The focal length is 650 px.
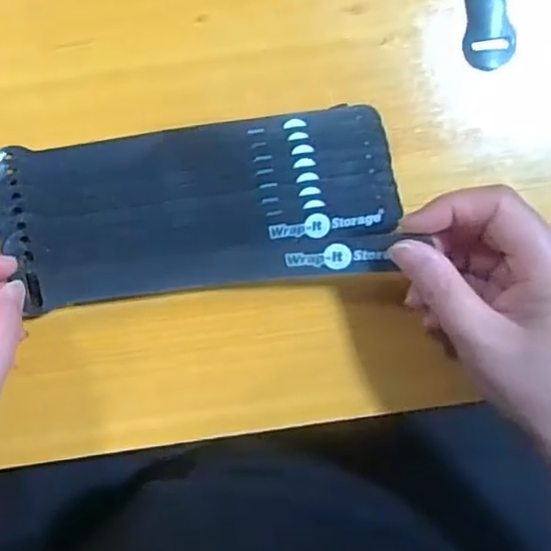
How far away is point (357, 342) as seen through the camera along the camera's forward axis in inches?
13.72

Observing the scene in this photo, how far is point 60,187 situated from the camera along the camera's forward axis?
1.045 feet

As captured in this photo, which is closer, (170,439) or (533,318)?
(533,318)

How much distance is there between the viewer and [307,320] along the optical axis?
0.34 meters

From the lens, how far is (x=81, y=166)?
32.2 centimetres

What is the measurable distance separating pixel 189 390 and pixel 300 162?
0.432 feet

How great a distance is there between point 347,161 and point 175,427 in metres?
0.16

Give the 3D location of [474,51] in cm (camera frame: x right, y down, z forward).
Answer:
(10.1, -11.8, 35.5)

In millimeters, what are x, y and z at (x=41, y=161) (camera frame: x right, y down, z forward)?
(-121, -59, 318)

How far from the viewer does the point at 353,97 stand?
345 millimetres

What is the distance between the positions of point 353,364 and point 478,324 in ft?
0.23

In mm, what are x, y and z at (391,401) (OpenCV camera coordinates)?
(56, 62, 347)

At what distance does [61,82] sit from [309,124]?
0.429 ft

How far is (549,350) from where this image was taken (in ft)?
0.95

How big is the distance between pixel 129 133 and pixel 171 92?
3.1cm

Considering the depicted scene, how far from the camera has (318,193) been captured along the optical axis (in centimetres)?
33.7

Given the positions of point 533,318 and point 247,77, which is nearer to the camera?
point 533,318

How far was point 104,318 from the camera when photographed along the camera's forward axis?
328 millimetres

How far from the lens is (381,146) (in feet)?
1.12

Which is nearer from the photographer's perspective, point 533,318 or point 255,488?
point 533,318

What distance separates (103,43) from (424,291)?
0.20 metres
